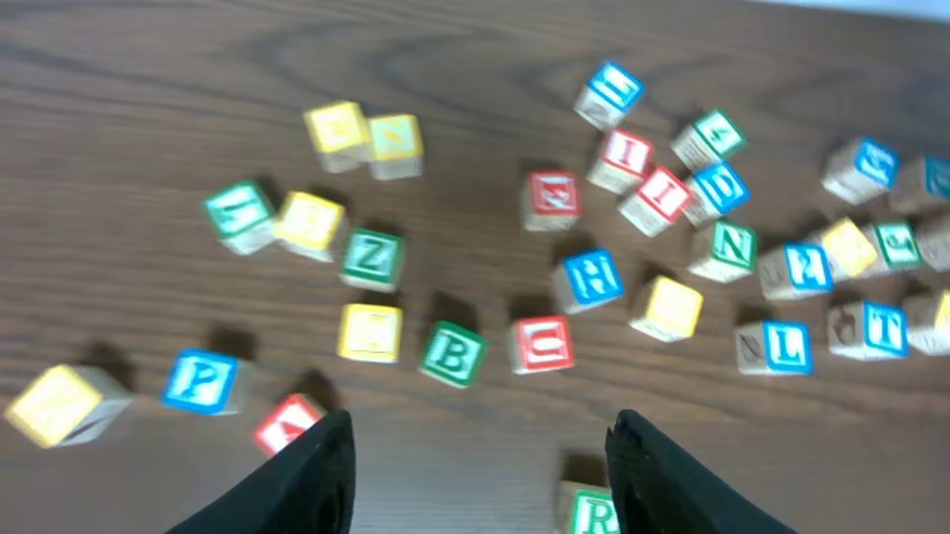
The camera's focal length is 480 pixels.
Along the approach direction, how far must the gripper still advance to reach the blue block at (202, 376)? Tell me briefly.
Looks like 134 millimeters.
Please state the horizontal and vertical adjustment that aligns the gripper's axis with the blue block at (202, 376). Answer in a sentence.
Aligning the claw with the blue block at (202, 376) in the gripper's own frame takes 147 millimeters to the left and 93 millimeters down.
